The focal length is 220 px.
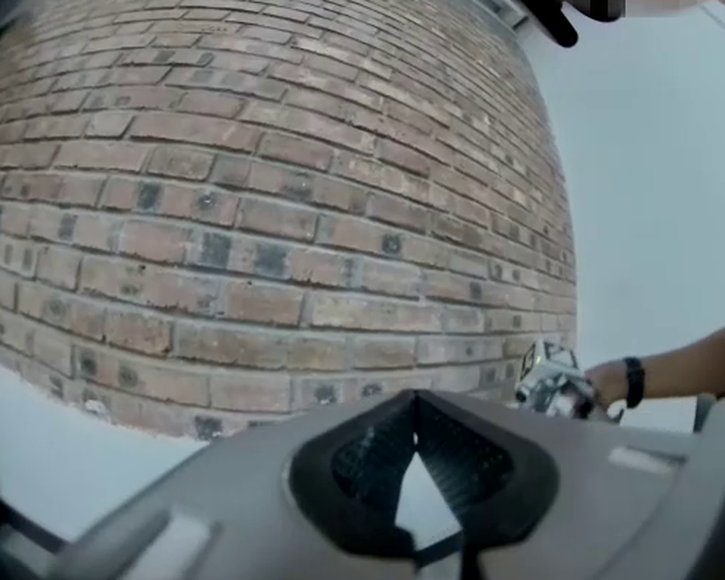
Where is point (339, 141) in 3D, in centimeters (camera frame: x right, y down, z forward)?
(-4.7, -24.7, 33.0)

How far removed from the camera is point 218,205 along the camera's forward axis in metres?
0.273

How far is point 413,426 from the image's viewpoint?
100 millimetres

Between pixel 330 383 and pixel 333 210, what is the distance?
253 mm

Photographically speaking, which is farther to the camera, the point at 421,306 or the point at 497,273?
the point at 497,273

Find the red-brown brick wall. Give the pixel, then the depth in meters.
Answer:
(220, 202), 0.274 meters

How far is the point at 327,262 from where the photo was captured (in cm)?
31.8

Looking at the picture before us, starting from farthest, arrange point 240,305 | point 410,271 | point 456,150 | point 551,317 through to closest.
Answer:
point 551,317 → point 456,150 → point 410,271 → point 240,305

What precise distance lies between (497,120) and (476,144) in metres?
0.195

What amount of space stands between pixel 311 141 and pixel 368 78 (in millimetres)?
221

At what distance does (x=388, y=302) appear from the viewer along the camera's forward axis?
344mm

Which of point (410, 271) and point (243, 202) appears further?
point (410, 271)

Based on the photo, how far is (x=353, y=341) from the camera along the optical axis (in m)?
0.323

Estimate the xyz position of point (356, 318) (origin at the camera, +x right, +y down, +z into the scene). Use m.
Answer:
(-0.009, 0.042, 0.327)

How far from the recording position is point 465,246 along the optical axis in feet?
1.322

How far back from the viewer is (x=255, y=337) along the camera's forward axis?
28.2 cm

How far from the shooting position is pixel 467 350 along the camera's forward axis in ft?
1.284

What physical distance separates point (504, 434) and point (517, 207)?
620mm
